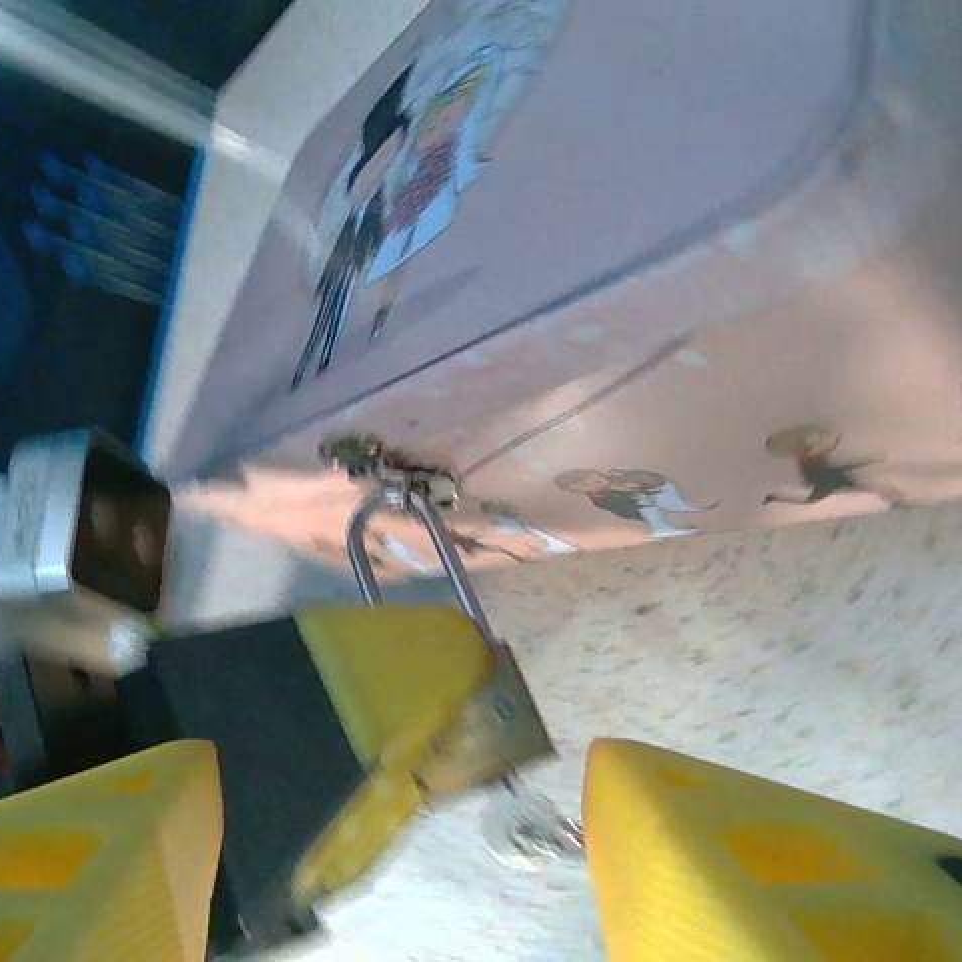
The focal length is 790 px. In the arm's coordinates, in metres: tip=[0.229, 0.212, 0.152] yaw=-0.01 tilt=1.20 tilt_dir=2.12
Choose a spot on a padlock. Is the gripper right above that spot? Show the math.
Padlock: at (496, 736)
Where the gripper would land: (929, 814)
Offset right in the picture ≈ -0.044 m
Offset up in the picture ≈ 0.016 m
Picture right, in the arm's axes = (cos(yaw), sin(yaw)) = (cos(-0.01), sin(-0.01)) = (1.000, -0.010)
Picture up, in the arm's axes = (-sin(yaw), cos(yaw)) = (0.010, 1.000)
Move = offset right × picture right + offset up × picture up = -0.044 × (1.000, -0.010) + 0.016 × (0.010, 1.000) = (-0.044, 0.016) m
New position = tip + move = (0.229, 0.212) + (-0.044, 0.016) = (0.185, 0.228) m
Length of the move = √((-0.044)² + 0.016²) = 0.047 m
Lined up (within 0.02 m)? 0.047 ≥ 0.02, so no
